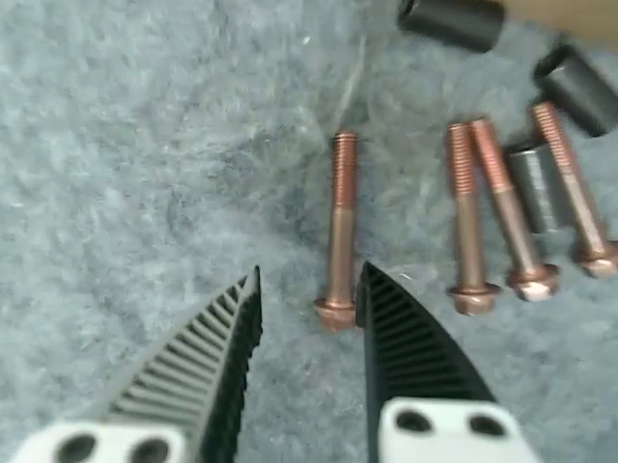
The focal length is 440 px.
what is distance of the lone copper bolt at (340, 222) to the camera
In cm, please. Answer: About 16.0 cm
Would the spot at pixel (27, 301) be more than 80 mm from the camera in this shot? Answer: Yep
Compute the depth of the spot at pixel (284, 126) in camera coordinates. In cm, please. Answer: About 16.1 cm
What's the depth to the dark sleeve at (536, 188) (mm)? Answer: About 164 mm
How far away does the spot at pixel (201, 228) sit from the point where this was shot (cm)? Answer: About 16.3 cm
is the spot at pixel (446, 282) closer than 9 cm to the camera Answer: Nope
